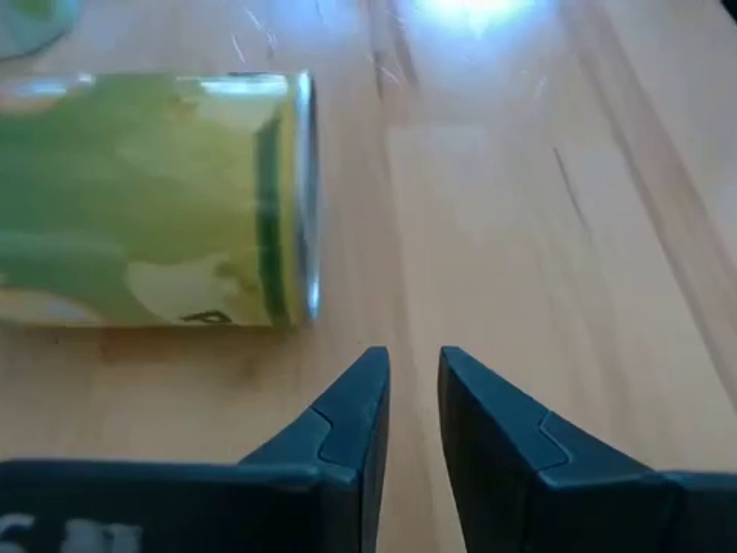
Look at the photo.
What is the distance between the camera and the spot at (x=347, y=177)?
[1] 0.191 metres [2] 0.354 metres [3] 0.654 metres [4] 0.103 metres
1

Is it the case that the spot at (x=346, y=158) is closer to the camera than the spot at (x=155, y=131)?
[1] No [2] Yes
1

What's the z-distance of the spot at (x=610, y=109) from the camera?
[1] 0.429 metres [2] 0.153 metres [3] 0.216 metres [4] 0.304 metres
3

